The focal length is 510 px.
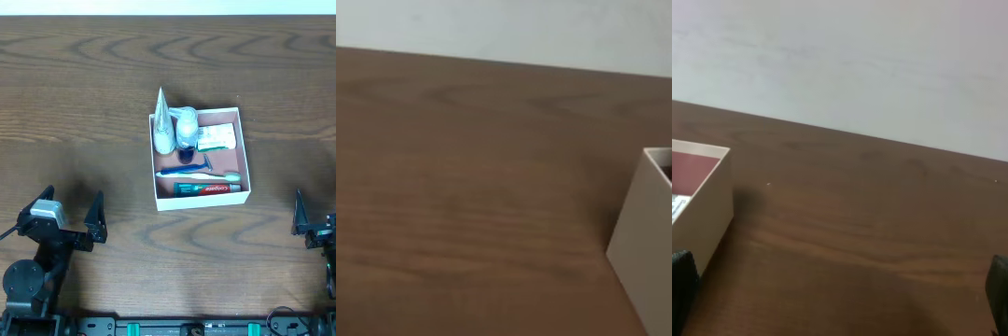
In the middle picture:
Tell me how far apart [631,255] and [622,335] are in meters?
0.051

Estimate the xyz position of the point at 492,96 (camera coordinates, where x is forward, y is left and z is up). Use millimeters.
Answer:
(542, 12, 76)

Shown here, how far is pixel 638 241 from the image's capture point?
1.058 feet

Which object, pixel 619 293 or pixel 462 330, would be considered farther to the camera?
pixel 619 293

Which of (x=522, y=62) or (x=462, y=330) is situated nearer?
(x=462, y=330)

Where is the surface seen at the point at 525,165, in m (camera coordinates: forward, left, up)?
(0.446, -0.019, 0.002)

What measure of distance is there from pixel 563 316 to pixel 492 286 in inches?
1.88

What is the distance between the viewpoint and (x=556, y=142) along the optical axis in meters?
0.487

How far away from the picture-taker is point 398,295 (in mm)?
313

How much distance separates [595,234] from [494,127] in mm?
159

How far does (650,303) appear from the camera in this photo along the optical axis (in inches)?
12.26

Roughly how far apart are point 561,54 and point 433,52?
156mm

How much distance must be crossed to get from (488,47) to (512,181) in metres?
0.241

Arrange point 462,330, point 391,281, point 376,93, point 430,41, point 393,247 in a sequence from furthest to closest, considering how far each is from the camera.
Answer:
point 430,41, point 376,93, point 393,247, point 391,281, point 462,330

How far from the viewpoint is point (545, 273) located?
345 mm

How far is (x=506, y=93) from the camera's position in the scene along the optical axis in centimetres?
55.4

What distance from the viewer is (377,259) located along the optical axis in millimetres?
334

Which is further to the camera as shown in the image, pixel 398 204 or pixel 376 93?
pixel 376 93

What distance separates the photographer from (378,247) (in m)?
0.343

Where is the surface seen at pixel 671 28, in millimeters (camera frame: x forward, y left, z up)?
(625, -211, 175)

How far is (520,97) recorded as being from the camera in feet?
1.802

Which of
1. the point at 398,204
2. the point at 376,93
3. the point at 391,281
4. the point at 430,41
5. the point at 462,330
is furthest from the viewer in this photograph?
the point at 430,41

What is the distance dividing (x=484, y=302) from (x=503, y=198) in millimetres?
104
